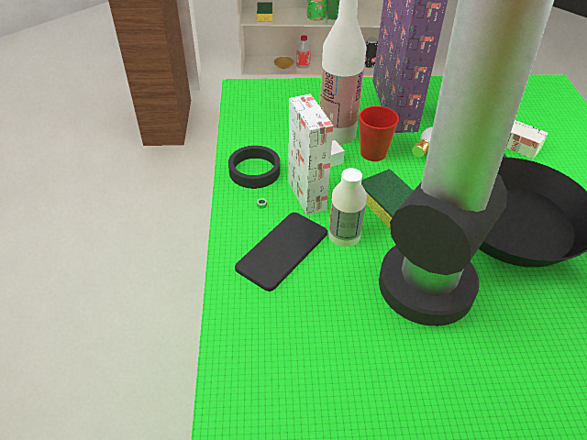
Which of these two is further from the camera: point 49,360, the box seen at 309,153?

point 49,360

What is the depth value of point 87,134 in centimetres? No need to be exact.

214 cm

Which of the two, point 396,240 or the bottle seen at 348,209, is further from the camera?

the bottle seen at 348,209

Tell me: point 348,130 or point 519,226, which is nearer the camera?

point 519,226

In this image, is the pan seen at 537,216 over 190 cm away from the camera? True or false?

false

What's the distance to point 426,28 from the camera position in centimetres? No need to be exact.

90 cm

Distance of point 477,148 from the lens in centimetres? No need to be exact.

56 cm

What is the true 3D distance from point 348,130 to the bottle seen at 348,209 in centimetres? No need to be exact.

27 cm

